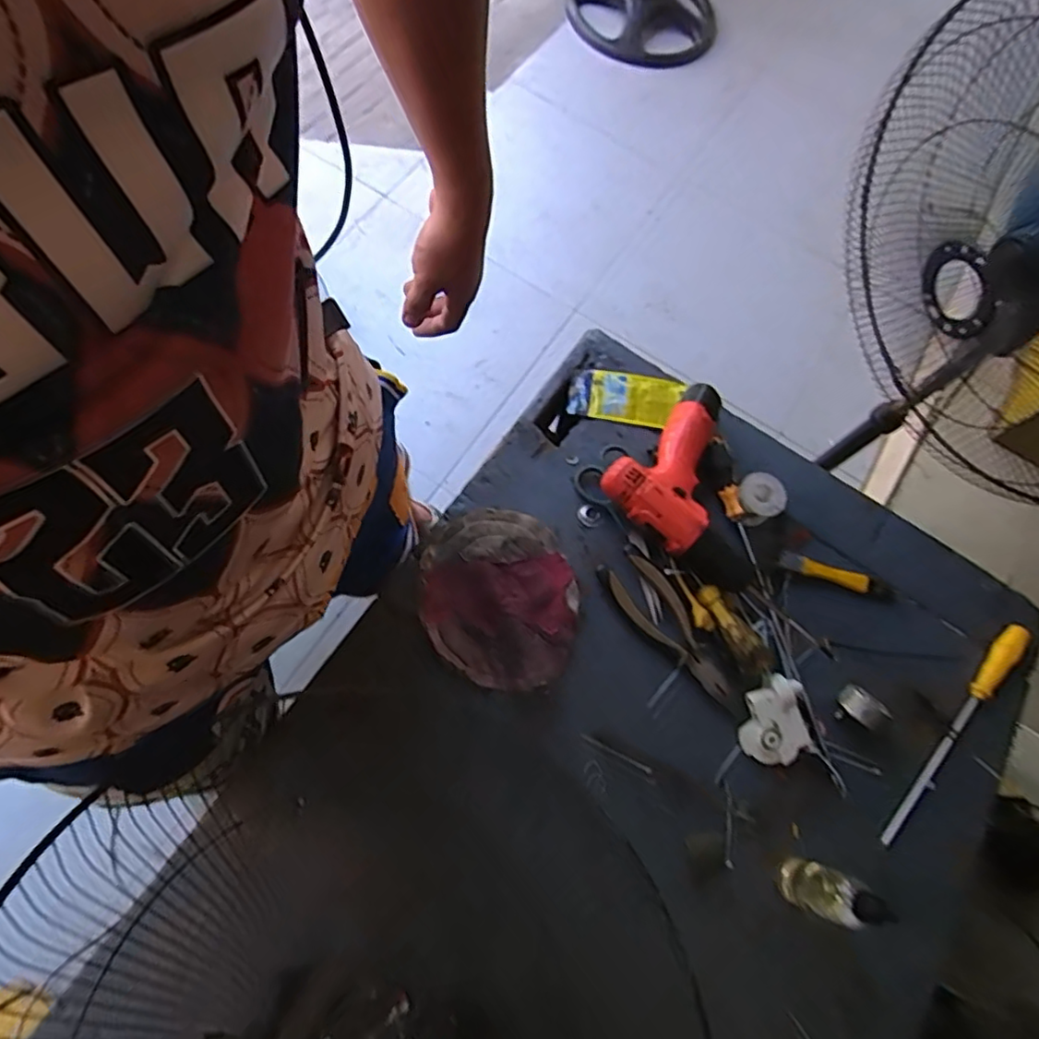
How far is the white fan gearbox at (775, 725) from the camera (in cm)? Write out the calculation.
Edges: (775, 673), (775, 766)
Real size parallel to the image plane: about 9.4 cm
Size in the image = 766 - 673 = 93 px
Focal length: about 620 px
Depth = focal length * real size / size in the image = 620 * 9.4 / 93 = 62.7 cm
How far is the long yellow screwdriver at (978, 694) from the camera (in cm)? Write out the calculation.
Edges: (1025, 628), (879, 838)
Real size parallel to the image plane: about 27.1 cm
Size in the image = sqrt((1025 - 879)^2 + (838 - 628)^2) = 256 px
Depth = focal length * real size / size in the image = 620 * 27.1 / 256 = 65.6 cm
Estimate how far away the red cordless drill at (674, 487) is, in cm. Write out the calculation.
Edges: (622, 456), (750, 585)
Real size parallel to the image plane: about 20.3 cm
Size in the image = sqrt((750 - 622)^2 + (585 - 456)^2) = 182 px
Depth = focal length * real size / size in the image = 620 * 20.3 / 182 = 69.2 cm
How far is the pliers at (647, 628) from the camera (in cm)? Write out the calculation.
Edges: (627, 556), (743, 702)
Real size parallel to the image plane: about 19.4 cm
Size in the image = sqrt((743 - 627)^2 + (702 - 556)^2) = 186 px
Depth = focal length * real size / size in the image = 620 * 19.4 / 186 = 64.7 cm
